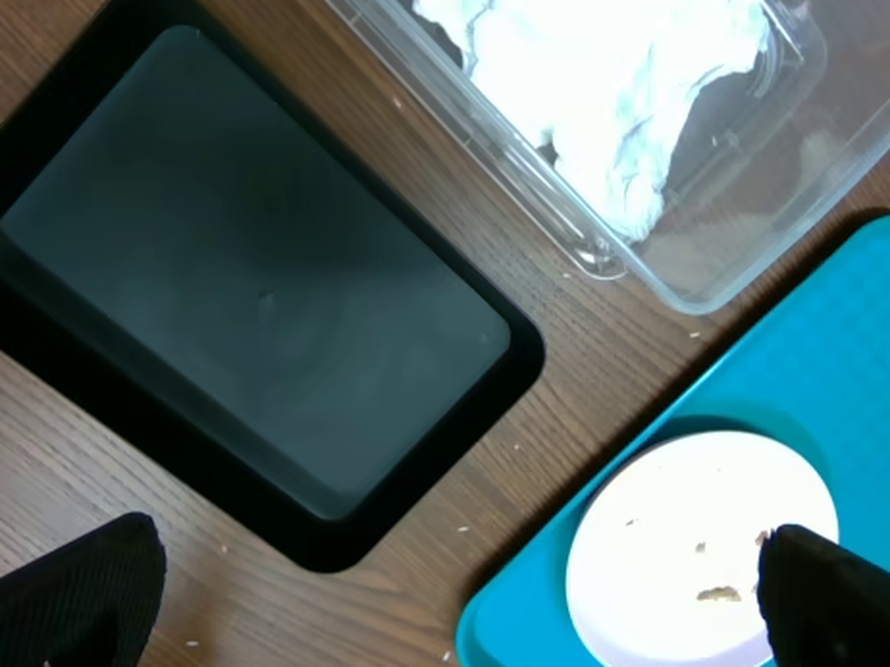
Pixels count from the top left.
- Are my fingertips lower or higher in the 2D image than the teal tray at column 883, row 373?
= lower
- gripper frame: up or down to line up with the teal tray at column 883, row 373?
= down
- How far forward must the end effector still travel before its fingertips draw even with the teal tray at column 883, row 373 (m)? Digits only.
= 0.291
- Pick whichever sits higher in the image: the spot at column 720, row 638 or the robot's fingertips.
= the robot's fingertips
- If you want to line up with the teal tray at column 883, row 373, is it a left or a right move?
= right
